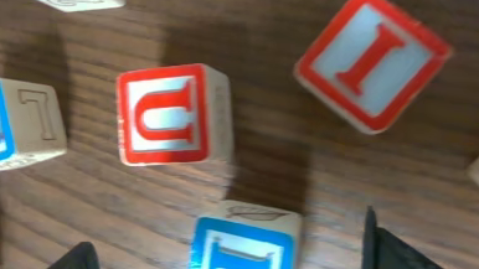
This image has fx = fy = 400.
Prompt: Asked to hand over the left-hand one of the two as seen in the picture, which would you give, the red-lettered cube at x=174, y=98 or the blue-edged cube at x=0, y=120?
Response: the blue-edged cube

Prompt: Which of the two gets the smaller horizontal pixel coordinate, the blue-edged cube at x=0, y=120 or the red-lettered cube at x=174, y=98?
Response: the blue-edged cube

